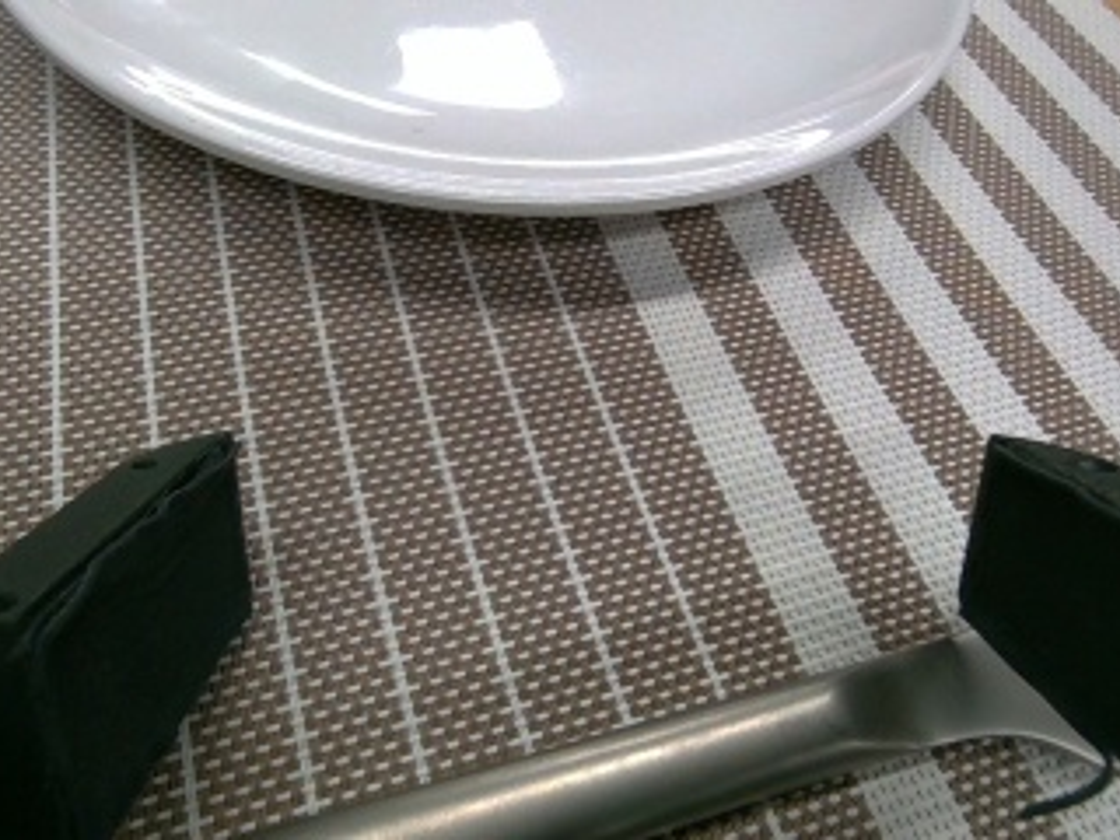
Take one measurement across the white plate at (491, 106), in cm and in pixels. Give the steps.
Actual span ≈ 12.8 cm
Edge pixels: (124, 106), (908, 106)
Span in pixels = 908 − 124 = 784 px
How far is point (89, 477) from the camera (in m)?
0.103
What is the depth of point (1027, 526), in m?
0.078
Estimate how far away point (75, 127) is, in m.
0.135
